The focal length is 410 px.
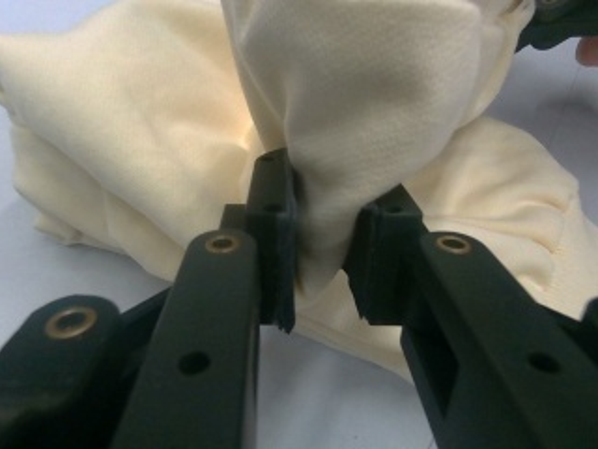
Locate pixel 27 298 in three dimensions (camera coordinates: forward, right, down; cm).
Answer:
(12.3, -8.5, 2.3)

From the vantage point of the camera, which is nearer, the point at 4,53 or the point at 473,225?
the point at 4,53

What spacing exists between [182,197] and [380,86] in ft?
0.180

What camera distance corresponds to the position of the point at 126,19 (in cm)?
11.9

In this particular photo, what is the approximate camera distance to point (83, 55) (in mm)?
102

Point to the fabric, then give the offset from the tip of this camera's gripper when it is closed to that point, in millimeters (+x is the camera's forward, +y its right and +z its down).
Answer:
[359, 113], offset (-31, 10, -16)

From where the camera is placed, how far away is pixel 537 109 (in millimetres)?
232

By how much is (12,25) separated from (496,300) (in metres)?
0.222

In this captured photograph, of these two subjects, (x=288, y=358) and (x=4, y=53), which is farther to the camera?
(x=288, y=358)

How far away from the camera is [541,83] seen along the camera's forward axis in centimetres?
24.7

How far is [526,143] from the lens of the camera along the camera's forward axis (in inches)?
6.26

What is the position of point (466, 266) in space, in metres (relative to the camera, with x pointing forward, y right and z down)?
(0.070, 0.029, 0.007)

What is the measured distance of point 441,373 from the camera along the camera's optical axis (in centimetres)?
7.2

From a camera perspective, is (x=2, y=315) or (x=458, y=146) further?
(x=458, y=146)

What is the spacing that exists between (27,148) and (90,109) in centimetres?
2.5

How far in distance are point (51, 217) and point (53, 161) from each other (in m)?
0.024

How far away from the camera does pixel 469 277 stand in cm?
6.7

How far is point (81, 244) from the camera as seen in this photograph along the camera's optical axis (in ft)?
0.441
